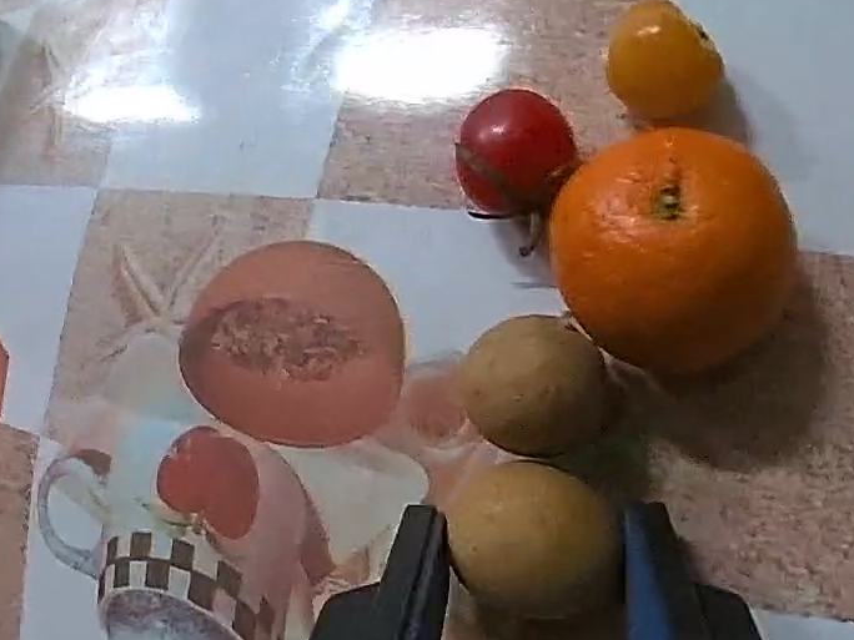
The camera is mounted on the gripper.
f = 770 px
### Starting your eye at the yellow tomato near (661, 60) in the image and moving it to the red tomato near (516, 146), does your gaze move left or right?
left

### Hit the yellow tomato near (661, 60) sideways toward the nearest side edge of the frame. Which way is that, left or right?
right

